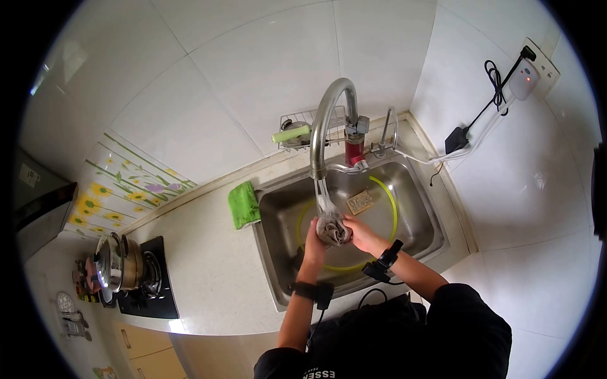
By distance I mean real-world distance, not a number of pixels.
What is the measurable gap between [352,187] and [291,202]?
265 mm

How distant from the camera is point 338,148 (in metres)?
0.686

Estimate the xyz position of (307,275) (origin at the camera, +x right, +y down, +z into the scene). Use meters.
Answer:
(-0.005, 0.196, 0.433)

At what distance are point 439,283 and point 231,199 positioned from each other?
69.1cm

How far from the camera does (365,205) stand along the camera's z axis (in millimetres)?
775

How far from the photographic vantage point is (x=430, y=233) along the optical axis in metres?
0.587

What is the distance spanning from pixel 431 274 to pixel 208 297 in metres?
0.723

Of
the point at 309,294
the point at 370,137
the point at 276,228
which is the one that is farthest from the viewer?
the point at 276,228

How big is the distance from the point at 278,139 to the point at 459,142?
459mm

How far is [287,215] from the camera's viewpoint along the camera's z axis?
32.69 inches

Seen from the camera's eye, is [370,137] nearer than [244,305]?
No

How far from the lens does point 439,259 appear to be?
507 mm

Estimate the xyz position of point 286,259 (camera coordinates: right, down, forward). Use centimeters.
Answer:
(-9.8, 28.0, 77.6)

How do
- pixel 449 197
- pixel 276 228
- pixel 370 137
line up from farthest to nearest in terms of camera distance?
pixel 276 228 > pixel 370 137 > pixel 449 197

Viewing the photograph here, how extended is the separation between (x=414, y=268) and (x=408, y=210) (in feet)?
1.297

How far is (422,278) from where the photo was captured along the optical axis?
13.45 inches

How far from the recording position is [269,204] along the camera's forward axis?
2.512 ft

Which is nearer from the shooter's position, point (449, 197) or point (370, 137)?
point (449, 197)

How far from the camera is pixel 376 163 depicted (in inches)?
25.42

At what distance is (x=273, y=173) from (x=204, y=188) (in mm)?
291

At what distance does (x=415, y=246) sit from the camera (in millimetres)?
679

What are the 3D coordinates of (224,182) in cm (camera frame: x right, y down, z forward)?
(-33.1, -3.8, 70.0)

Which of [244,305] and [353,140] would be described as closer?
[353,140]
